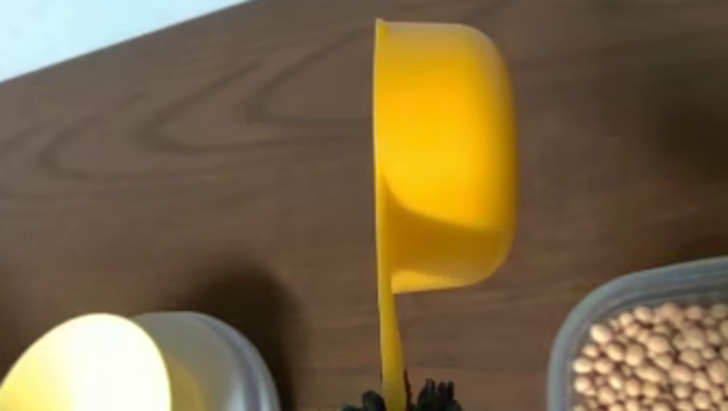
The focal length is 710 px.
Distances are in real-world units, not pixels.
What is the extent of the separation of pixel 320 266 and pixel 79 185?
24.0cm

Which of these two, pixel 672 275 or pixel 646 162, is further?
pixel 646 162

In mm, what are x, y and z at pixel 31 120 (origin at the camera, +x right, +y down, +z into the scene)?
(-286, -73, 614)

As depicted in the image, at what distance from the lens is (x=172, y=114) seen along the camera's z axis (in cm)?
53.3

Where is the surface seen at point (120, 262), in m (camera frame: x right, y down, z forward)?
(-0.167, 0.039, 0.488)

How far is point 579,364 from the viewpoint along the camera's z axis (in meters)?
0.257

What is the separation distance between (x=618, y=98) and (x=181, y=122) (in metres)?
0.309

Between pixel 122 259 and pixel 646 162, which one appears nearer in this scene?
pixel 646 162

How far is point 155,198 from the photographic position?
1.643 feet

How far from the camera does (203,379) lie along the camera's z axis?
1.184ft

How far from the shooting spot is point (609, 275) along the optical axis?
33.7 cm

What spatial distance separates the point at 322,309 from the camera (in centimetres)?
39.9

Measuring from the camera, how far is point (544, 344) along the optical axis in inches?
13.24

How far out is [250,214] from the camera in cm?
45.5

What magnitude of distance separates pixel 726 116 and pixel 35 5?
0.511 meters

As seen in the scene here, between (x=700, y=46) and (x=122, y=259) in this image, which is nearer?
(x=700, y=46)

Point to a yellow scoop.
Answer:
[440,151]

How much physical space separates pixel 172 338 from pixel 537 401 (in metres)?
0.192
